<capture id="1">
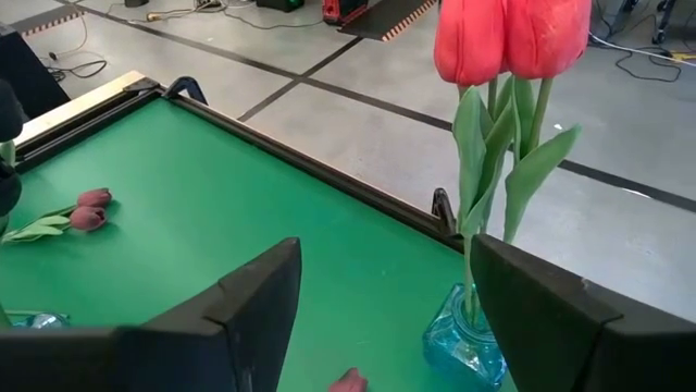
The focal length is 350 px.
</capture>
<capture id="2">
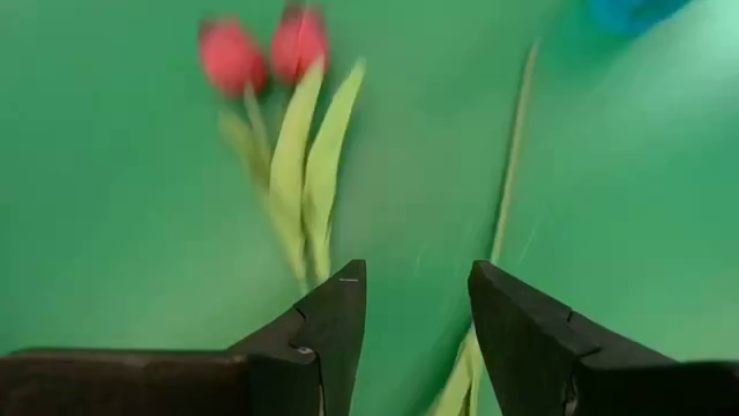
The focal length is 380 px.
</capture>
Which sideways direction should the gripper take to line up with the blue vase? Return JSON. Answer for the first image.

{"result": "right"}

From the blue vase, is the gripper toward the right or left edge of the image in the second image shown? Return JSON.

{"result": "left"}

